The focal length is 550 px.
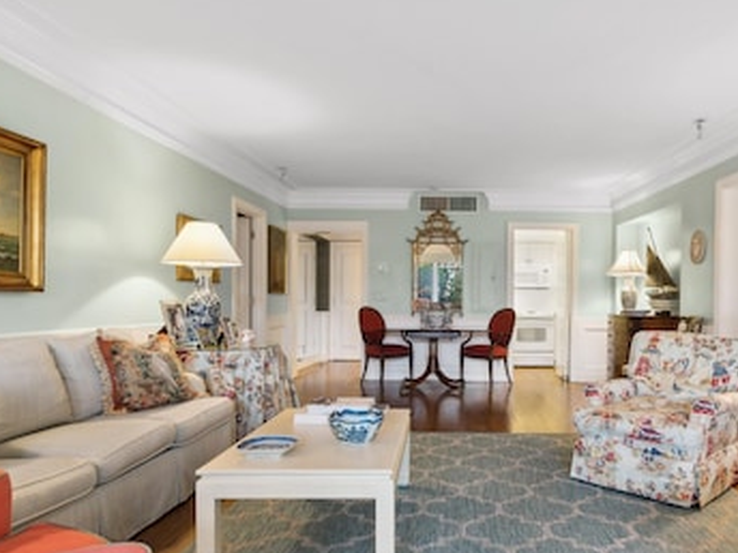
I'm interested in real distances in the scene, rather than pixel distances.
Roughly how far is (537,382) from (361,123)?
4.01 metres

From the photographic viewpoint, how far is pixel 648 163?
5224 millimetres

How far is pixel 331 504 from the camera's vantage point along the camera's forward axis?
280 cm

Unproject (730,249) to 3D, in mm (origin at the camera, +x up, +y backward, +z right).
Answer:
(228, -4226, 3077)

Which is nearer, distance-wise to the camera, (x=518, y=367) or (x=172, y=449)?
(x=172, y=449)

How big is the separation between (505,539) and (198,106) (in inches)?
141

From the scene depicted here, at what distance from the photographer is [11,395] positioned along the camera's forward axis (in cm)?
259

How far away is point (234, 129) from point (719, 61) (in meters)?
3.62

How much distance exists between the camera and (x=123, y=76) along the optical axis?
374 centimetres

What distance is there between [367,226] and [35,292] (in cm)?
442

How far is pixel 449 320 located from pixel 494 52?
169 inches

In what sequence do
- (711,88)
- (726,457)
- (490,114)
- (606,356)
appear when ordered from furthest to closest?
(606,356)
(490,114)
(711,88)
(726,457)

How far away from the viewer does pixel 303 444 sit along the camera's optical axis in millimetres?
2394

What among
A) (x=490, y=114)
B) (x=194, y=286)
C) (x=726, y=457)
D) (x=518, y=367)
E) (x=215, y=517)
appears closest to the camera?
(x=215, y=517)

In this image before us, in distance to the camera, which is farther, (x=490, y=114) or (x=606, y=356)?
(x=606, y=356)

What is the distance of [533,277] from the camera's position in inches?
332

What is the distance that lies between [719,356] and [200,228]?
11.5 ft

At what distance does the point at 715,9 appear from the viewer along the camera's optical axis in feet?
7.97

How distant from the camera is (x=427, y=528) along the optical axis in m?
2.47

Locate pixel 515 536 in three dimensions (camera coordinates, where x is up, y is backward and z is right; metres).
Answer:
(-1.18, -2.33, 0.67)

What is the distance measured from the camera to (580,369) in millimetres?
6721

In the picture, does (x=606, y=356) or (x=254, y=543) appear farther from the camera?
(x=606, y=356)

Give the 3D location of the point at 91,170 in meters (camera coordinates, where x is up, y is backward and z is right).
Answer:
(0.64, -3.70, -1.66)
